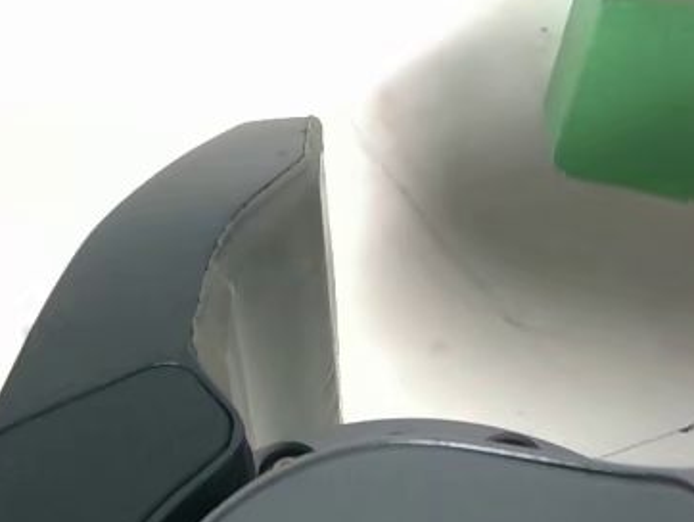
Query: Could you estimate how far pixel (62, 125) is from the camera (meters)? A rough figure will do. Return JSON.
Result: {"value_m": 0.23}
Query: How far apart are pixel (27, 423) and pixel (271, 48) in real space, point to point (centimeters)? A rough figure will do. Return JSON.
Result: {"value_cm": 15}
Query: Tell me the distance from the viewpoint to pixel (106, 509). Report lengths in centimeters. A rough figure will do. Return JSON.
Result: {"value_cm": 6}
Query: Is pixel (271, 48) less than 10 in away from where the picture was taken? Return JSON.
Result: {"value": true}
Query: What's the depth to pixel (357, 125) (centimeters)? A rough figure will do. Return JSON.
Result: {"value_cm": 21}
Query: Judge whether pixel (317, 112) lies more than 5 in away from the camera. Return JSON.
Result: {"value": true}
